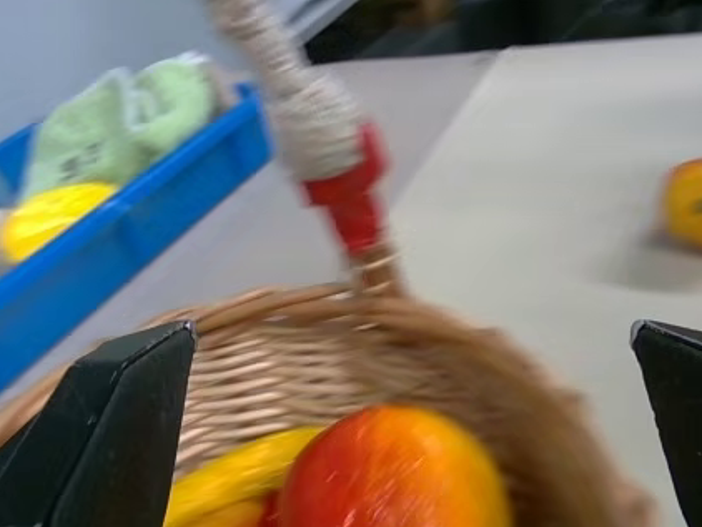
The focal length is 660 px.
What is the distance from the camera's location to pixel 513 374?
0.587 feet

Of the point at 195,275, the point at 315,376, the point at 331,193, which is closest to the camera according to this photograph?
the point at 331,193

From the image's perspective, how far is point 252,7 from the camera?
142mm

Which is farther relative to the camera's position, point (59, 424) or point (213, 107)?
point (213, 107)

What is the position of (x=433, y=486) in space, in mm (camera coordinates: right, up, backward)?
(22, -59, -170)

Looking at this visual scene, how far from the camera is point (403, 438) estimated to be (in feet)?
0.609

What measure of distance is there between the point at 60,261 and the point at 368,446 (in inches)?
11.40

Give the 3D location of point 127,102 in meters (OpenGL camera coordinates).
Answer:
(-0.172, 0.123, -0.516)

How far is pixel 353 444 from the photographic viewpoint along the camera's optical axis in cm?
19.1

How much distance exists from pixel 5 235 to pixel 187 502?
0.991ft

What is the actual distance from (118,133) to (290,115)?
38.4cm

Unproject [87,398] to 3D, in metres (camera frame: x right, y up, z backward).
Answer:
(-0.029, -0.015, -0.072)

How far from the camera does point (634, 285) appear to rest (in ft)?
1.098

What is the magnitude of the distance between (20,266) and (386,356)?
0.888ft

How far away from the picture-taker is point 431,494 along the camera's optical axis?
168 millimetres

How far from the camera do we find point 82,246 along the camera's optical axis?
1.383ft

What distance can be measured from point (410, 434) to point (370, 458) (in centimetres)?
1.3

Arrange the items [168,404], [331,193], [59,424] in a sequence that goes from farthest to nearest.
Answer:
[331,193] → [168,404] → [59,424]

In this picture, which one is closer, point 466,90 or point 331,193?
point 331,193

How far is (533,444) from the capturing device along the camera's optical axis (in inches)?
6.68

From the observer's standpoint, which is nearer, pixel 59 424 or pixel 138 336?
pixel 59 424

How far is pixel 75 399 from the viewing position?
0.237ft

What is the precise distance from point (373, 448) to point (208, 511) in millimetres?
77
